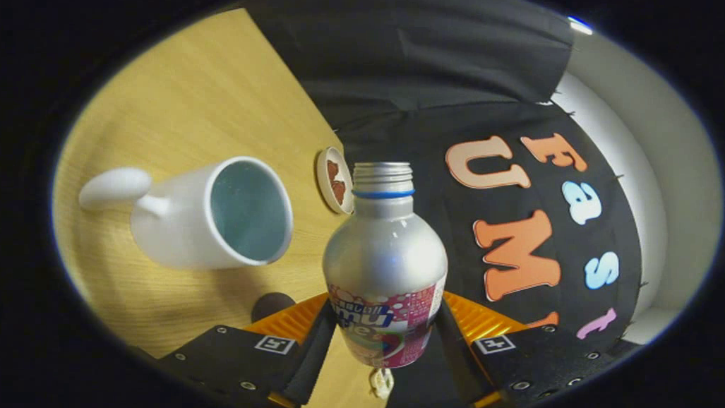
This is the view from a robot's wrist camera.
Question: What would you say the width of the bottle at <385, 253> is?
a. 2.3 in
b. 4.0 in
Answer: a

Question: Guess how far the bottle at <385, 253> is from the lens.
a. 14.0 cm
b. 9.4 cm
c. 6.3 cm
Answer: b

